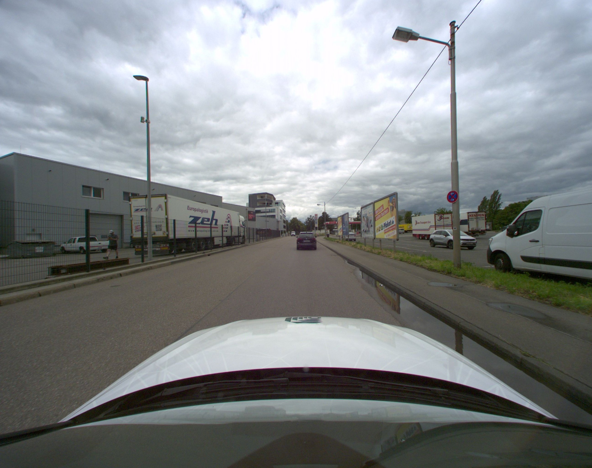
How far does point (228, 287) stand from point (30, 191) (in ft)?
99.4

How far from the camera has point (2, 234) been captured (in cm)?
525

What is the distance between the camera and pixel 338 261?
11.8 metres

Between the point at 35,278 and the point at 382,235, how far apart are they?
52.6 ft

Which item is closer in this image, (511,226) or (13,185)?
(511,226)

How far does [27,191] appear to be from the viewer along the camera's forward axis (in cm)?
2213

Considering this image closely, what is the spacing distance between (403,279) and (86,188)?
36262mm

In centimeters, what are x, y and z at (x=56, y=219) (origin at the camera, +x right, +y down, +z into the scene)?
(-2637, -138, 2396)

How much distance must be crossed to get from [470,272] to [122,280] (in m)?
10.9

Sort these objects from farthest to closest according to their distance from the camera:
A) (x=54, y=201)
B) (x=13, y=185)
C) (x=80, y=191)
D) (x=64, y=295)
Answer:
(x=80, y=191) > (x=54, y=201) > (x=13, y=185) > (x=64, y=295)

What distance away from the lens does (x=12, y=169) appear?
2163cm

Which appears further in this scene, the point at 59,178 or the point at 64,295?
the point at 59,178

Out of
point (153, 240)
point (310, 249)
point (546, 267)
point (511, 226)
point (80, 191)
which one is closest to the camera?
point (546, 267)

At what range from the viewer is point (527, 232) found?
21.6ft

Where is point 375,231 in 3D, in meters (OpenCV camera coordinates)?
(5.51, -0.08, 16.22)

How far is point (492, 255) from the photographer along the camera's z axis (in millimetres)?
7971

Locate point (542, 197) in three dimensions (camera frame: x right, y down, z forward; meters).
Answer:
(6.89, -0.98, 6.30)

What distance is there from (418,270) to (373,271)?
1520 millimetres

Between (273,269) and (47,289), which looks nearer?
(47,289)

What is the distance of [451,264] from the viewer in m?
7.86

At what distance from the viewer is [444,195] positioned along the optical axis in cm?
762

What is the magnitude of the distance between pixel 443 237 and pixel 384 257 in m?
10.5

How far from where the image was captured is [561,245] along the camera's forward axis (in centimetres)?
572
